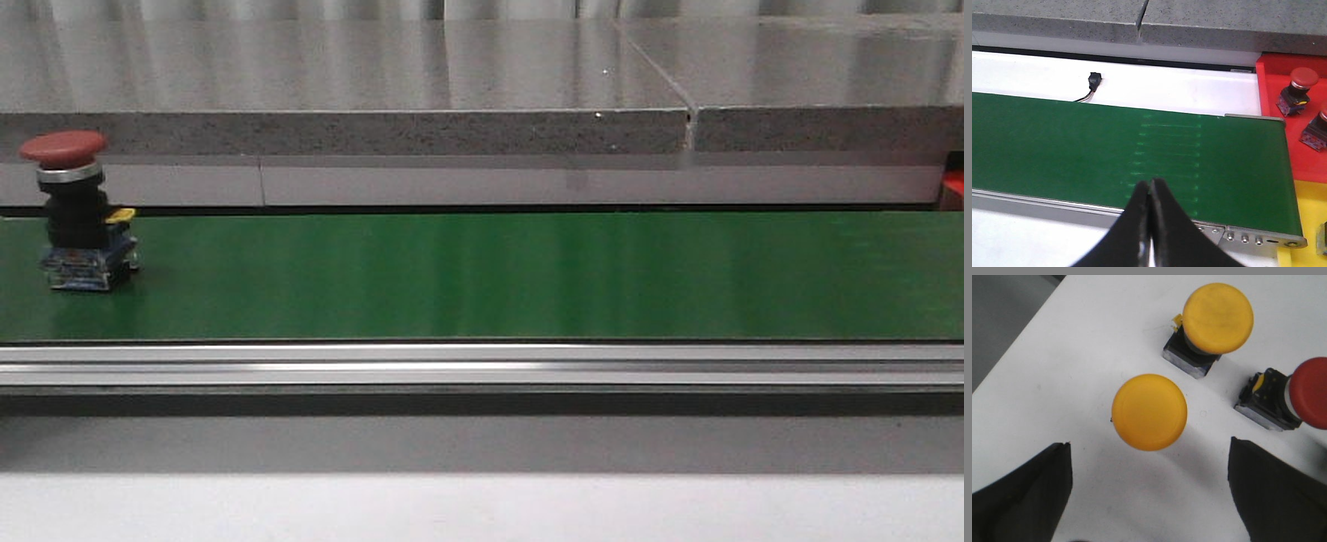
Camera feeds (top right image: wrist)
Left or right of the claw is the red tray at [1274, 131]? right
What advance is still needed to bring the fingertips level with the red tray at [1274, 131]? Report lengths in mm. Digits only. 230
